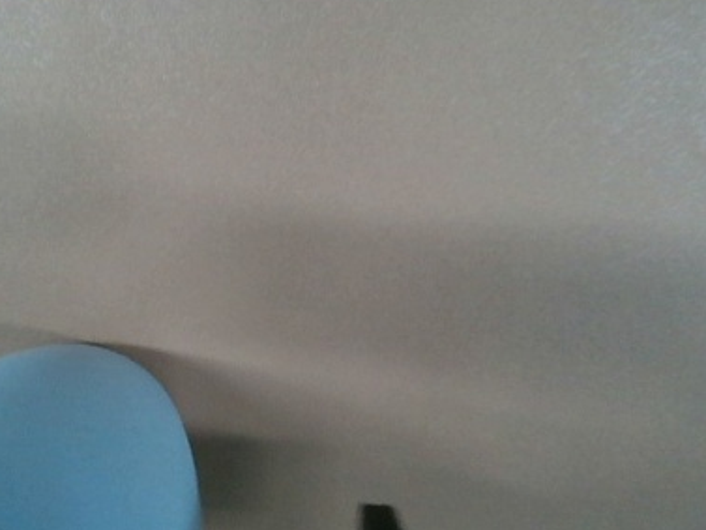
Give the depth of pixel x=441, y=317 relative to the camera. Use millimetres. Return JSON.
=> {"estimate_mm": 181}
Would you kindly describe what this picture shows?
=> A blurry close-up of a plain greyish-beige surface with soft shadows, a rounded light blue shape in the lower left corner and a small dark shape at the bottom edge.
Does pixel x=10, y=34 sit beyond the 230 millimeters mark from the camera? Return JSON.
=> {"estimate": false}
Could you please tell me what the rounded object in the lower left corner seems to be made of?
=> Possibly smooth, matte plastic or rubber
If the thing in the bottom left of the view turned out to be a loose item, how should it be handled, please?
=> Gently, with a light grip
Find the distance between the spot at pixel x=411, y=103 and the camera. Use millimetres. Return JSON.
=> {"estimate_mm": 171}
Measure how far the spot at pixel x=411, y=103 and pixel x=691, y=321 are from each other. Use millimetres. Return JSON.
=> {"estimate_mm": 87}
